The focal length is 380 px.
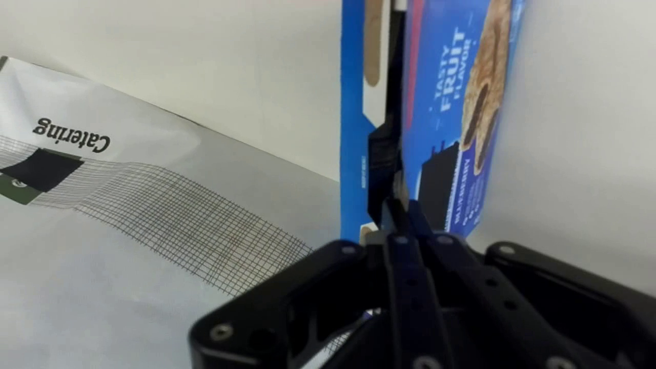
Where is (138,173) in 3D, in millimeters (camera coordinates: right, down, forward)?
(-179, -11, 349)

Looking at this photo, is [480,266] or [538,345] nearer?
[538,345]

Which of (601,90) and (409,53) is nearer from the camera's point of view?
(409,53)

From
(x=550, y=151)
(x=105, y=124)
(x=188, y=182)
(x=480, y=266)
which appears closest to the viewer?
(x=480, y=266)

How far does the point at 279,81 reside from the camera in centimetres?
35.8

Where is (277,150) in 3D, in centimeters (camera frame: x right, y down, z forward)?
(-5.7, -3.7, 40.4)

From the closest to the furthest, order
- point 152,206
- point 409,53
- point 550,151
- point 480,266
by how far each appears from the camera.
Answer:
point 480,266 → point 409,53 → point 550,151 → point 152,206

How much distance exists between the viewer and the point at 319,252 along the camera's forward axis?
12.0 centimetres

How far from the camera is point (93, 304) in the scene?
27.1 cm

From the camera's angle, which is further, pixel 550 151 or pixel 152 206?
pixel 152 206

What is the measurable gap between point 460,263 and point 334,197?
0.265 meters

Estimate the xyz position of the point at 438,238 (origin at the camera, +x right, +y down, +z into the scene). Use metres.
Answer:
(0.037, 0.018, 0.130)

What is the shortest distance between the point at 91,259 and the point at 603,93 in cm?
39.1

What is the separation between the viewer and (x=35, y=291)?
272mm

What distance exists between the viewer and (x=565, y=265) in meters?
0.114

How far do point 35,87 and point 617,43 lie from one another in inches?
23.42

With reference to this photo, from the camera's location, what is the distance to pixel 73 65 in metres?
0.465

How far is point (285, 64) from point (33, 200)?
0.288 meters

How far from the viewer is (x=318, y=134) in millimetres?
372

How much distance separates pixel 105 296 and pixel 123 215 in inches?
2.69

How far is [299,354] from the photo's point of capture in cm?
10.1

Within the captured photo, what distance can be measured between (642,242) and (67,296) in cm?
44.3

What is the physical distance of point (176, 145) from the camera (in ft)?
1.248
